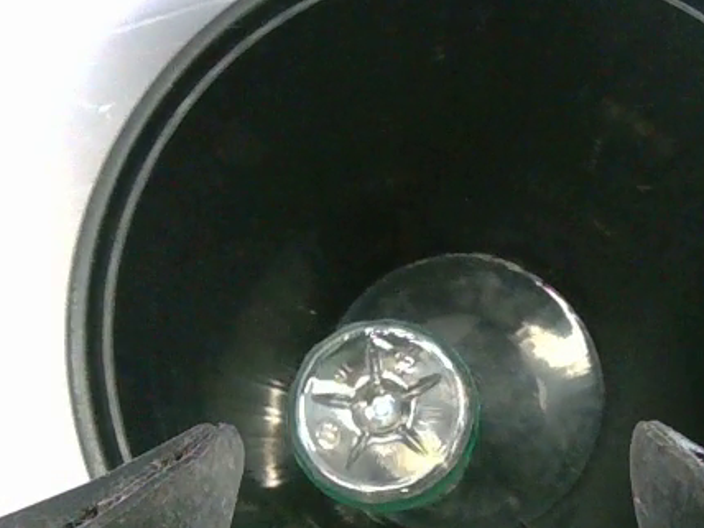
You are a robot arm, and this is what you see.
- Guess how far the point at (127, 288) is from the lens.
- Maybe 21 centimetres.
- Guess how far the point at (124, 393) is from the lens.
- Maybe 21 centimetres.
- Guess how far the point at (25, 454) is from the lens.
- Maybe 44 centimetres.
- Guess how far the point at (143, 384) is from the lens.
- Maybe 22 centimetres.
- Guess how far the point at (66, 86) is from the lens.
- Maybe 52 centimetres.
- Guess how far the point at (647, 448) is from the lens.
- Maybe 12 centimetres.
